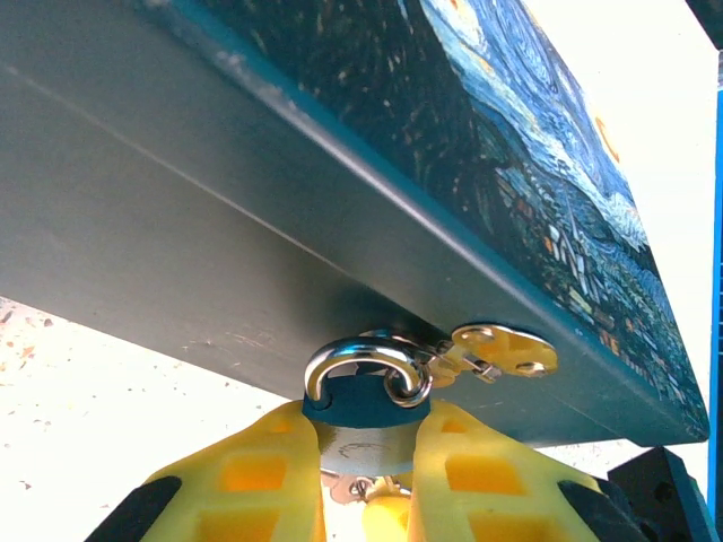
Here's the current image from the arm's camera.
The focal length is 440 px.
**Question:** Grasp planning: width of the padlock in inches? A rough figure will do. Reply in plain English.
**Answer:** 1 in

